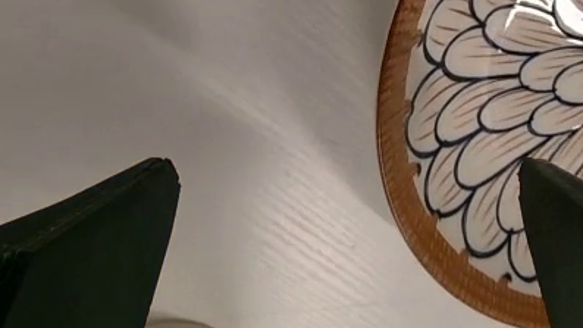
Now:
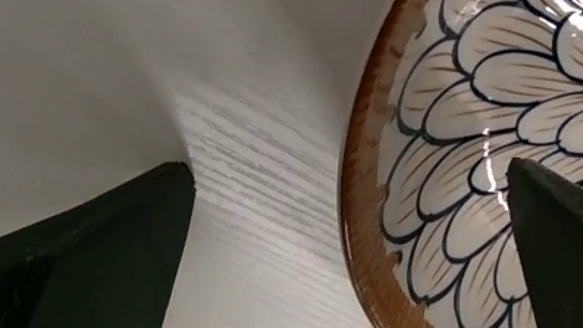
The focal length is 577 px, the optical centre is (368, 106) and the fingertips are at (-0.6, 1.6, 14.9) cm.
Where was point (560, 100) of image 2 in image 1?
[556, 53]
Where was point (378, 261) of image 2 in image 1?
[401, 164]
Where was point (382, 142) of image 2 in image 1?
[411, 62]
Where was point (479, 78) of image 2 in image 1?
[489, 26]
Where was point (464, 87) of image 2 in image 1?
[477, 32]
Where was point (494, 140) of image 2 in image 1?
[500, 83]
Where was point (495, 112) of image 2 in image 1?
[502, 58]
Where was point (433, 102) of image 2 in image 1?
[452, 40]
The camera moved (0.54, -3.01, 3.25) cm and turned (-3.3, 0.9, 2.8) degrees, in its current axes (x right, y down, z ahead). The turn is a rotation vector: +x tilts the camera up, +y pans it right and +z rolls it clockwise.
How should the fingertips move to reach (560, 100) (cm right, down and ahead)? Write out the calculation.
Same point in image 1: (556, 53)
Lens distortion: small
Without the rotation = (556, 53) rotated by (3.3, -0.9, -2.8) degrees = (544, 11)
Parallax in y = 11 - 100 = -89 px
Pixels from centre = 11 - 106 = -95 px
Depth = (focal length · move down - pixels from centre · move ahead) / parallax = (577 · (-3.01) - (-95) · 3.25) / (-89) = (-1736.77 - (-308.75)) / (-89) = -1428.02 / (-89) = 16.0 cm
Right of the camera = (x - centre x) · depth / focal length = (560 - 368) · 16.0 / 577 = 5.3 cm
Down from the camera = (y - centre y) · depth / focal length = (100 - 106) · 16.0 / 577 = -0.2 cm
From the fingertips = (right, down, depth) - fingertips = (5.3, -0.2, 16.0) - (-0.6, 1.6, 14.9) = (5.9, -1.8, 1.1) cm
Would the fingertips close on that exact spot? no
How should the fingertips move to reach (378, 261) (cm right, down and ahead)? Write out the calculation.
Same point in image 1: (401, 164)
Lens distortion: small
Without the rotation = (401, 164) rotated by (3.3, -0.9, -2.8) degrees = (394, 129)
Parallax in y = 129 - 261 = -132 px
Pixels from centre = 129 - 106 = 23 px
Depth = (focal length · move down - pixels from centre · move ahead) / parallax = (577 · (-3.01) - 23 · 3.25) / (-132) = (-1736.77 - 74.75) / (-132) = -1811.52 / (-132) = 13.7 cm
Right of the camera = (x - centre x) · depth / focal length = (378 - 368) · 13.7 / 577 = 0.2 cm
Down from the camera = (y - centre y) · depth / focal length = (261 - 106) · 13.7 / 577 = 3.7 cm
From the fingertips = (right, down, depth) - fingertips = (0.2, 3.7, 13.7) - (-0.6, 1.6, 14.9) = (0.8, 2.1, -1.2) cm
Would the fingertips close on that exact spot? yes
